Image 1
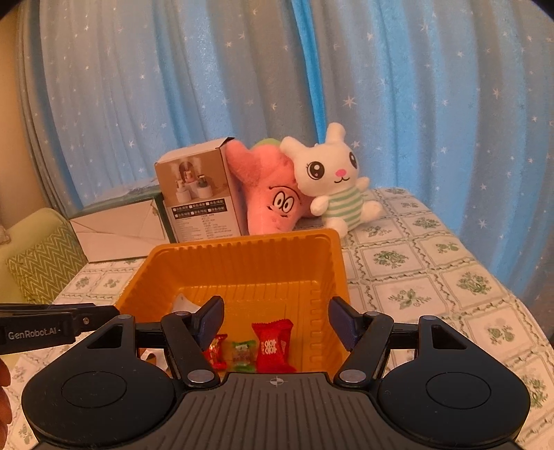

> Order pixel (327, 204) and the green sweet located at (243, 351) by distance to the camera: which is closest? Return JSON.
{"value": "green sweet located at (243, 351)"}
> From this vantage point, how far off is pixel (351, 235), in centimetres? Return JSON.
{"value_cm": 43.8}
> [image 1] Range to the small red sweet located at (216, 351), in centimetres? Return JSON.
{"value_cm": 25.1}
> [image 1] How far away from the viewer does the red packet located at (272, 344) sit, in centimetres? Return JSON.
{"value_cm": 24.2}
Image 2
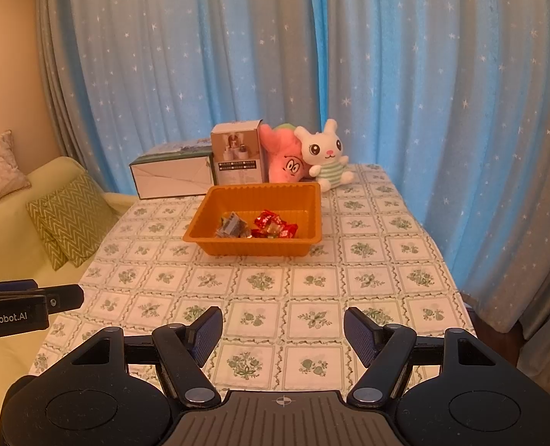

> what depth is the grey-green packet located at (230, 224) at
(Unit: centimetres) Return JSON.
{"value_cm": 61.2}
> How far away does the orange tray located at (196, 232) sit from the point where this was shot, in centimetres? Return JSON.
{"value_cm": 59.2}
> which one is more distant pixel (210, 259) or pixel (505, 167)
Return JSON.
{"value": "pixel (505, 167)"}
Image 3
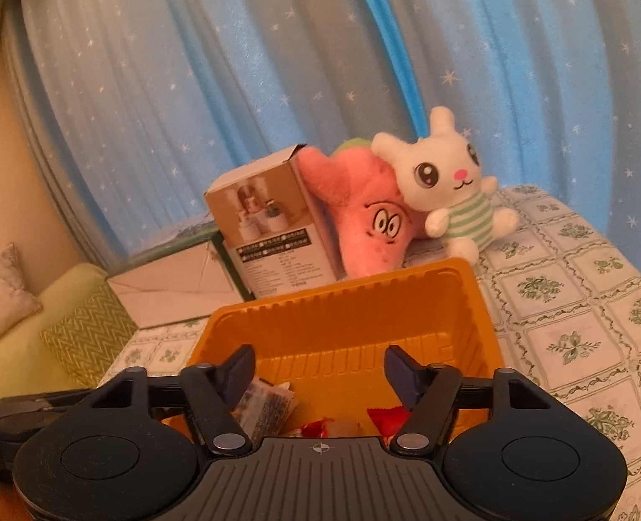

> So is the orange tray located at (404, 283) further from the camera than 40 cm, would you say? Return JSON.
{"value": false}
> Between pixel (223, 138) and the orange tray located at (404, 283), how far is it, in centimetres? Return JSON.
{"value_cm": 64.7}
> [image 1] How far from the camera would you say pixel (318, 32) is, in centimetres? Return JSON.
{"value_cm": 43.7}
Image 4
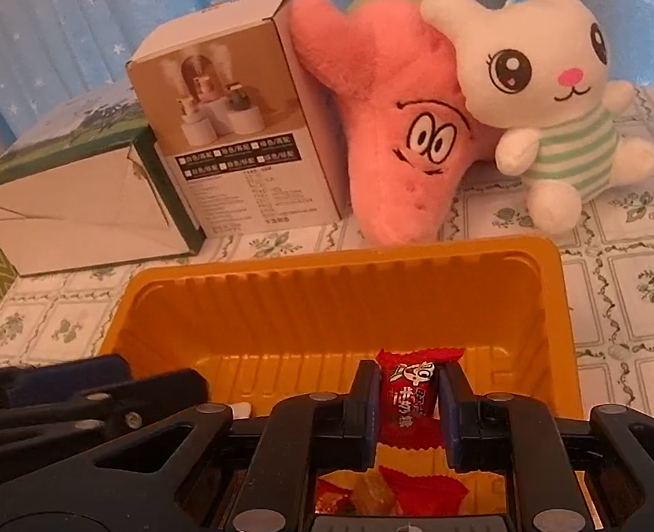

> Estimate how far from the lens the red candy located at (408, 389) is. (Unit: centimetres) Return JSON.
{"value_cm": 12.6}
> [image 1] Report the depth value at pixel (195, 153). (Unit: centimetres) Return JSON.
{"value_cm": 41.5}
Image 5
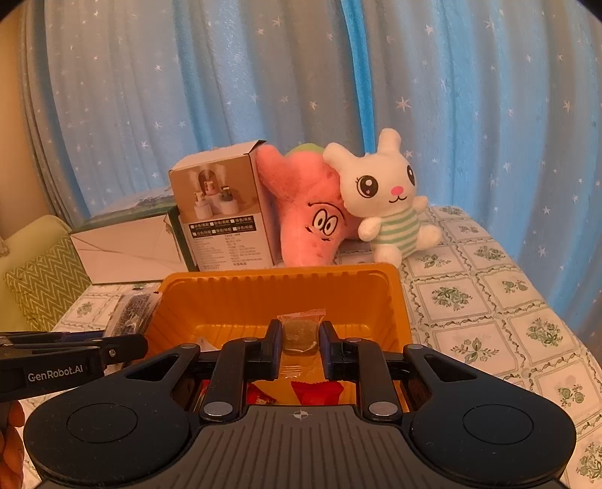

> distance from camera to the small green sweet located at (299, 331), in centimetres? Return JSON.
{"value_cm": 12.8}
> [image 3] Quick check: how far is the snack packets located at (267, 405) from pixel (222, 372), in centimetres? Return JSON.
{"value_cm": 16.8}
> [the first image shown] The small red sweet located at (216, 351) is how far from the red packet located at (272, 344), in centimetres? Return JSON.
{"value_cm": 6.1}
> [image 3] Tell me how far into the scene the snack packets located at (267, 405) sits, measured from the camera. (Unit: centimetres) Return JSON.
{"value_cm": 23.9}
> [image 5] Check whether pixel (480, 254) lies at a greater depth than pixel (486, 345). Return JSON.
{"value": true}
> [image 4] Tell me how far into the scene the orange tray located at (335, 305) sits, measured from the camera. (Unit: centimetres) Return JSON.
{"value_cm": 30.2}
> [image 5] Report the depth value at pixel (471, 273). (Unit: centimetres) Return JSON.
{"value_cm": 34.7}
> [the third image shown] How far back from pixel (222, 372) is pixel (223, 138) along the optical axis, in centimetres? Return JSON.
{"value_cm": 63.2}
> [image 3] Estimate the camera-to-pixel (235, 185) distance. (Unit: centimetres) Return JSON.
{"value_cm": 38.9}
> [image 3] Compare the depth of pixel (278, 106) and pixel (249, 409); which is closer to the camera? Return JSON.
{"value": "pixel (249, 409)"}
